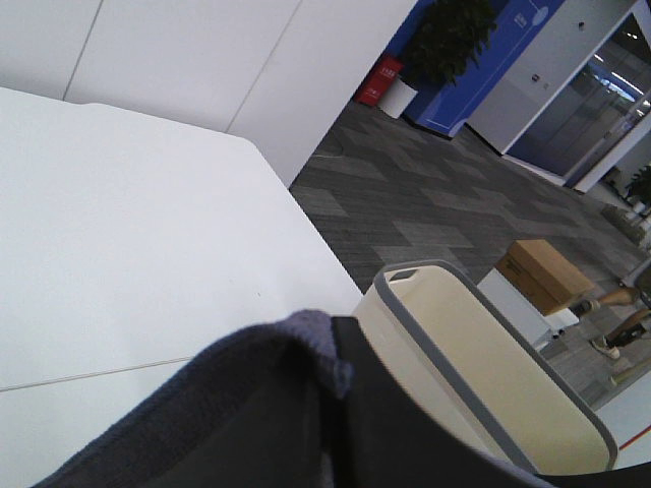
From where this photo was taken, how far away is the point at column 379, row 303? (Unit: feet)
Approximately 2.2 feet

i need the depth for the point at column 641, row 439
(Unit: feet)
Approximately 6.0 feet

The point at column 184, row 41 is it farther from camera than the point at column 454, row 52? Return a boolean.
False

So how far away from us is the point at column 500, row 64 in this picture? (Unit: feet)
Approximately 20.6 feet

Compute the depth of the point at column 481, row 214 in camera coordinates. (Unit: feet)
Approximately 16.6 feet

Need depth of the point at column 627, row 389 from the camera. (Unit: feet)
Approximately 6.1 feet

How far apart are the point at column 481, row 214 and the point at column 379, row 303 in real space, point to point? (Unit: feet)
Approximately 15.3 feet

